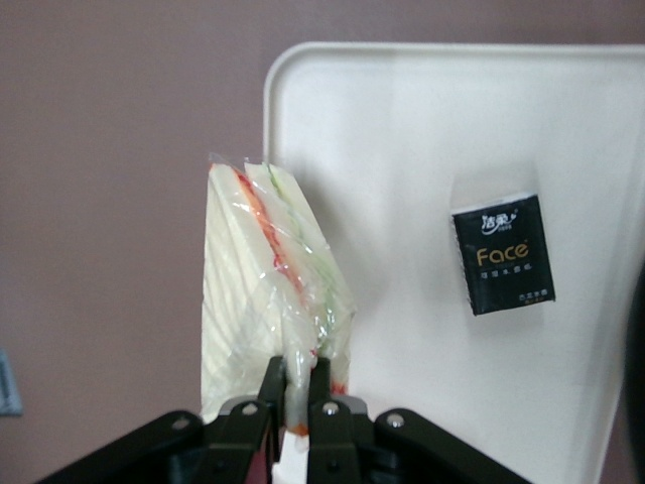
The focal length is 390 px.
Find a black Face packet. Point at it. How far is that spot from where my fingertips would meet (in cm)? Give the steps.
Where the fingertips would meet: at (302, 376), depth ~ 15.5 cm
Black Face packet: at (500, 234), depth ~ 24.2 cm
Forward = object depth - fingertip depth = 24.2 - 15.5 = 8.7 cm
Right of the fingertips ~ 11.8 cm
Down from the fingertips ~ -5.8 cm
Straight-line distance = sqrt(forward**2 + right**2 + down**2) = sqrt(8.7**2 + 11.8**2 + (-5.8)**2) = 15.8 cm
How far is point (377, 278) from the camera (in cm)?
28.7
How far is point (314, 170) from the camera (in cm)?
27.8
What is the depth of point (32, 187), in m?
0.317
